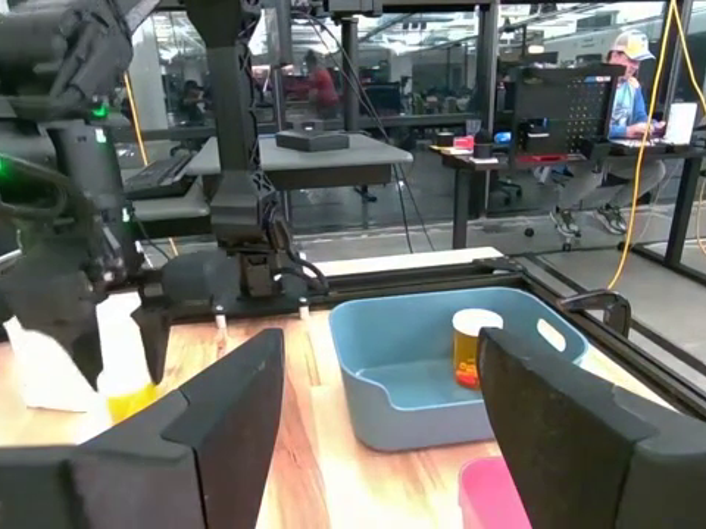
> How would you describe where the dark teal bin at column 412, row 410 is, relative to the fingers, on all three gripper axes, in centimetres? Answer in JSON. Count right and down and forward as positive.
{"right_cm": 4.1, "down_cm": 17.4, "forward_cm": 20.3}
